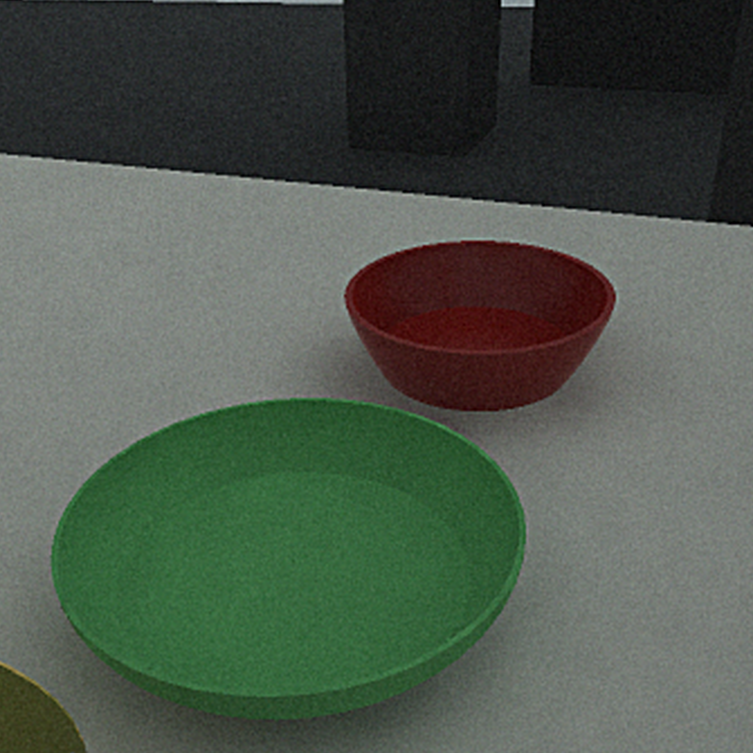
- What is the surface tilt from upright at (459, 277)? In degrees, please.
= 24
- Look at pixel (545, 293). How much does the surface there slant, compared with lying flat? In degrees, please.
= 65
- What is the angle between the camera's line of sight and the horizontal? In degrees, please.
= 30
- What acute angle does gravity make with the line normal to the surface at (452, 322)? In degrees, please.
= 0
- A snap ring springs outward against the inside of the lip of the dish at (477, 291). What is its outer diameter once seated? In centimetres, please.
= 9.8
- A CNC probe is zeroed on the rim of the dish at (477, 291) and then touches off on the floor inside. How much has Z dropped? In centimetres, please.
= 2.5
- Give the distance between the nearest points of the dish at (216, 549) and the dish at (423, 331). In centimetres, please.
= 3.1
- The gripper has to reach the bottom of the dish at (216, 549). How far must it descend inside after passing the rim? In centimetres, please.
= 2.1
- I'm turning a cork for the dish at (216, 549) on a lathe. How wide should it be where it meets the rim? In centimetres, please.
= 13.0
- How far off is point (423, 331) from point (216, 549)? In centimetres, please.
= 15.4
